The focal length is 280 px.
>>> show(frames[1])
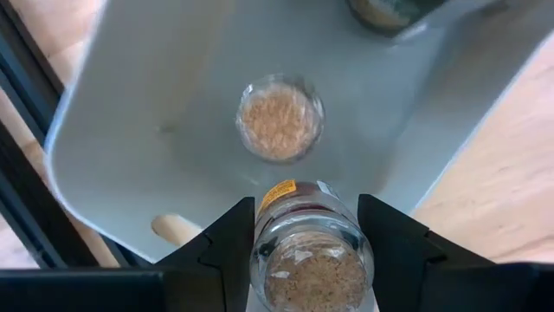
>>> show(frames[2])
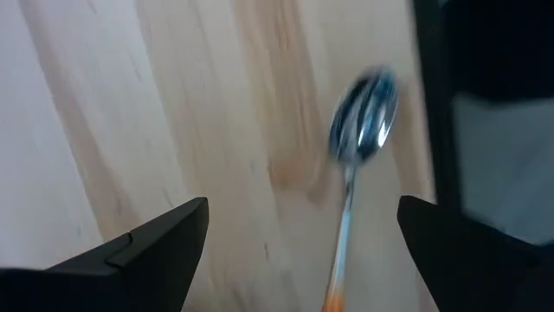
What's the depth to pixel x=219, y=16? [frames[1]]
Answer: roughly 15.9 cm
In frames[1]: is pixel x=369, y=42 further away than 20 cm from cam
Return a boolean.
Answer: false
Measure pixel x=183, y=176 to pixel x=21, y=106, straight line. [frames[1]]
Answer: roughly 10.3 cm
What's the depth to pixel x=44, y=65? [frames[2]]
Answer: roughly 12.7 cm
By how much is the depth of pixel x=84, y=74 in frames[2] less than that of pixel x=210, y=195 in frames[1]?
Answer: 5.1 cm
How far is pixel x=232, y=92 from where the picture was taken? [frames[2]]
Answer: roughly 14.5 cm
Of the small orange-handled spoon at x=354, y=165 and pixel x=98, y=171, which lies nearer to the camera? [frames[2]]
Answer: pixel x=98, y=171
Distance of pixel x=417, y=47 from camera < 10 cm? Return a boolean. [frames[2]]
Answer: false
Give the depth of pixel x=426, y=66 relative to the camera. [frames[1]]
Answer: roughly 15.5 cm
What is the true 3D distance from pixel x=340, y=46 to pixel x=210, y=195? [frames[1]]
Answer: roughly 12.0 cm
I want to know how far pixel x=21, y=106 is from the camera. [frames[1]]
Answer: roughly 16.5 cm
